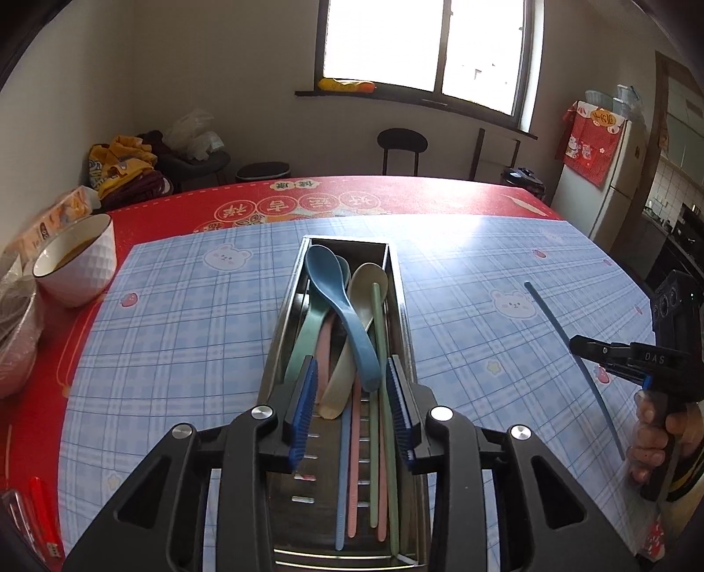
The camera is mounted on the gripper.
Q: Would you say the spot at pixel 476,354 lies more than 11cm from where the camera is? Reply YES or NO.
A: YES
Q: Guess how far the metal tray at pixel 398,281 is from the lens.
A: 23.3cm
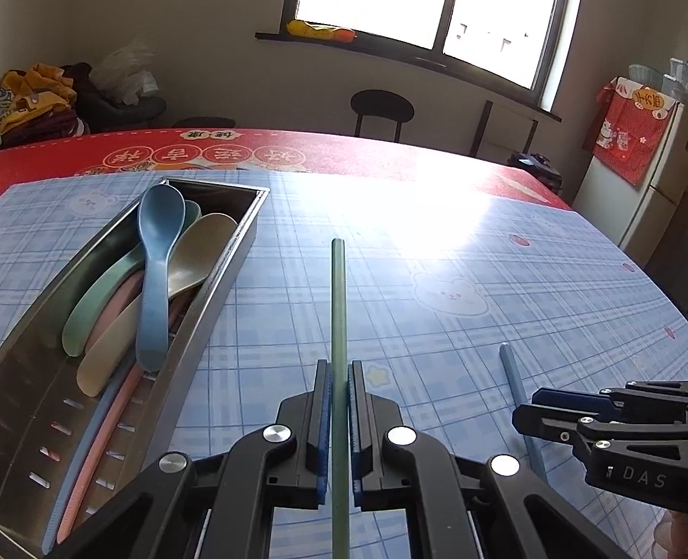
Q: Would you say the spot at pixel 168,106 lies more than 50cm from where the camera is? Reply YES or NO.
A: YES
Q: Guess how far the stool at pixel 382,110 is from the lens.
A: 116.7cm
